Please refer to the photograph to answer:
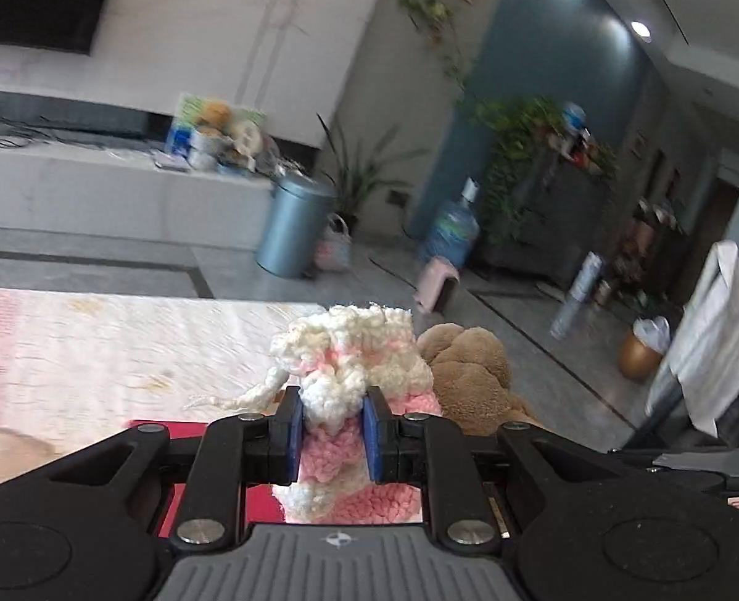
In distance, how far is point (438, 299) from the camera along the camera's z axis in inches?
81.22

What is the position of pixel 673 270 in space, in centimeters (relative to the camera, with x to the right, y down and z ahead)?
(359.3, -32.6, 458.6)

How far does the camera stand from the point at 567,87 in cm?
283.4

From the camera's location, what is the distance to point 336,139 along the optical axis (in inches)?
85.79

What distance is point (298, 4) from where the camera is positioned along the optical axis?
169.5 cm

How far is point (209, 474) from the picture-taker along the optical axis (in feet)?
0.25

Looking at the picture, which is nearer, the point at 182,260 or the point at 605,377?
the point at 182,260

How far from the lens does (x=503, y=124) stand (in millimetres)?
2539

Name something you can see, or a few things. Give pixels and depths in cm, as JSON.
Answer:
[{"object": "pink rug", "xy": [26, 345], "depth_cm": 43.8}]

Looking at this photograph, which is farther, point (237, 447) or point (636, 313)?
point (636, 313)

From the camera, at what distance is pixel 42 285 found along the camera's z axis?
1.17 m

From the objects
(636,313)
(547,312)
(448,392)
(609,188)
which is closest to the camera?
(448,392)

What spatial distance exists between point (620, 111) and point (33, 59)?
4.12m

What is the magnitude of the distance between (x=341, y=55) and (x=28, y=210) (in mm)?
1522

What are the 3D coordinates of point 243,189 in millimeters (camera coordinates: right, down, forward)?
(-509, -452, 1799)

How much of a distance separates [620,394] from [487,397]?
229.7 cm

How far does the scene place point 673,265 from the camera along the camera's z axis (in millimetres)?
4565

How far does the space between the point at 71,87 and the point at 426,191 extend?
1.98m
